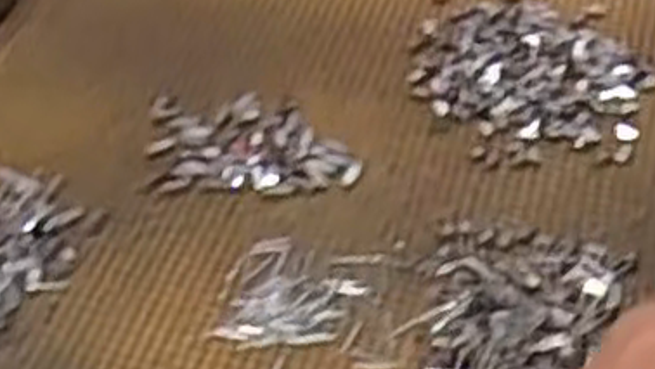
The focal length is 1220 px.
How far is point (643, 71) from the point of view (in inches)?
16.12

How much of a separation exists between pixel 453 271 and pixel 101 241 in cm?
11.0

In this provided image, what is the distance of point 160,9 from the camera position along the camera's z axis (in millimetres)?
457

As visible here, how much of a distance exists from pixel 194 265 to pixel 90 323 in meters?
0.04

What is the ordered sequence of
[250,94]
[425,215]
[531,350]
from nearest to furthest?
1. [531,350]
2. [425,215]
3. [250,94]

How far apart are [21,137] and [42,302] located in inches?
2.82

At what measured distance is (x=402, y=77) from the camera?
42.0cm

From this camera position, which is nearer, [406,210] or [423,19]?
[406,210]

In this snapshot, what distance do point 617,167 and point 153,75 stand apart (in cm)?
16.3

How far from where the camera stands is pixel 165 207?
0.39 metres

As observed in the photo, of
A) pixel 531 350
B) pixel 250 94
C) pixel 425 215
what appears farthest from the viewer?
pixel 250 94

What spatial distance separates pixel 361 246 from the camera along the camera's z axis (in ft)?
1.22

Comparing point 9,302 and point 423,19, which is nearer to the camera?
point 9,302

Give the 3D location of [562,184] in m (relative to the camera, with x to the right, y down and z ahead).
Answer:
(0.074, 0.000, 0.381)

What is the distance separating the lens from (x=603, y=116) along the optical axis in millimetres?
397

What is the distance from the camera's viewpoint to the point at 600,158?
0.39m

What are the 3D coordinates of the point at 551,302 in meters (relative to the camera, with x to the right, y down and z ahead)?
(0.063, 0.033, 0.346)

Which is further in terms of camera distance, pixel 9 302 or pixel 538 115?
pixel 538 115

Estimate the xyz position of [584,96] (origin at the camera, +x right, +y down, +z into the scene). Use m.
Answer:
(0.086, -0.029, 0.405)

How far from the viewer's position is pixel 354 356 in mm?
345

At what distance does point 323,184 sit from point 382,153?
0.02 metres

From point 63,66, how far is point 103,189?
68 mm

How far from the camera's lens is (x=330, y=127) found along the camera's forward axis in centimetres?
40.5
